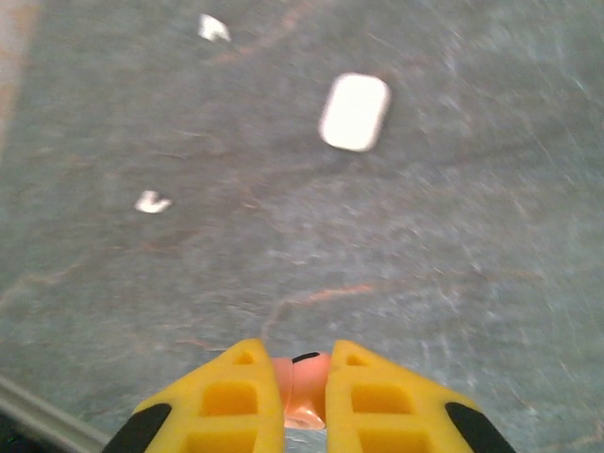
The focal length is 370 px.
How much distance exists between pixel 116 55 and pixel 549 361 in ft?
1.752

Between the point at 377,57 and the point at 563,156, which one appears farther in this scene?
the point at 377,57

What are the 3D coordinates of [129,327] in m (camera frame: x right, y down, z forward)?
(-0.177, 0.105, 0.369)

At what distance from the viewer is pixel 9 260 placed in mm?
475

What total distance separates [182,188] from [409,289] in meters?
0.239

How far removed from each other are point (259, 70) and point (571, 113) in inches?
10.20

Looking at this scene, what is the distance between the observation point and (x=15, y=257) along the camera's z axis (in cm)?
47.1

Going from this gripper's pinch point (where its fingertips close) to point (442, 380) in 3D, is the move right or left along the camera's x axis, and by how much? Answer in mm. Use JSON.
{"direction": "right", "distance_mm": 91}

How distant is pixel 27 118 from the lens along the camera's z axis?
1.682 ft

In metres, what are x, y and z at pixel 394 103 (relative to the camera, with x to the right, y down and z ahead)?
(0.070, -0.095, 0.293)

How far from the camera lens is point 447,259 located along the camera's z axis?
25.7cm

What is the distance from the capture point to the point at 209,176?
358mm

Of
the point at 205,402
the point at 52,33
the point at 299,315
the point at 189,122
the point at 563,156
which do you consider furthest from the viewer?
the point at 52,33

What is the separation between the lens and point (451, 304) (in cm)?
25.2

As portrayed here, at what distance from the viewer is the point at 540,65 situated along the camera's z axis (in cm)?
25.3

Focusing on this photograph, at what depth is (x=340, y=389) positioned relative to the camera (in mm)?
69

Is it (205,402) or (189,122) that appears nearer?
(205,402)

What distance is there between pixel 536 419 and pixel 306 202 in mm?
214

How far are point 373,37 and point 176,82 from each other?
0.216m

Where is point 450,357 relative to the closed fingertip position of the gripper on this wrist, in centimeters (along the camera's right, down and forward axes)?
(9.7, 5.5, 15.3)

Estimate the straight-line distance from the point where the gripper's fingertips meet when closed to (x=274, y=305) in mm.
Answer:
218

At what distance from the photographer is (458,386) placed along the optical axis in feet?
0.793

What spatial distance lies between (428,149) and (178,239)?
0.243m

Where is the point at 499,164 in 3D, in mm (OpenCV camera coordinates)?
(134, -41, 253)

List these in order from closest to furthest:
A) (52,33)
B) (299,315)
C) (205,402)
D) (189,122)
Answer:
1. (205,402)
2. (299,315)
3. (189,122)
4. (52,33)

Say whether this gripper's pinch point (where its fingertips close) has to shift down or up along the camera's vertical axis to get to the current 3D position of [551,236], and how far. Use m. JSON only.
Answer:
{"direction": "up", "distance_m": 0.027}

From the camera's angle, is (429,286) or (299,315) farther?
(299,315)
